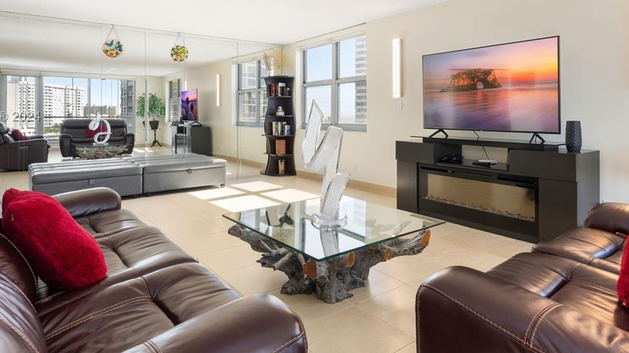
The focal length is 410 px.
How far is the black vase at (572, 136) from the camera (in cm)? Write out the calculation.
Edge pixels: (572, 120), (574, 153)
Physical size ~ 27.3 cm
Apparent size = sqrt((574 - 572)**2 + (153 - 120)**2) = 33 px
Distance = focal length * physical size / apparent size = 410 * 27.3 / 33 = 339.2 cm
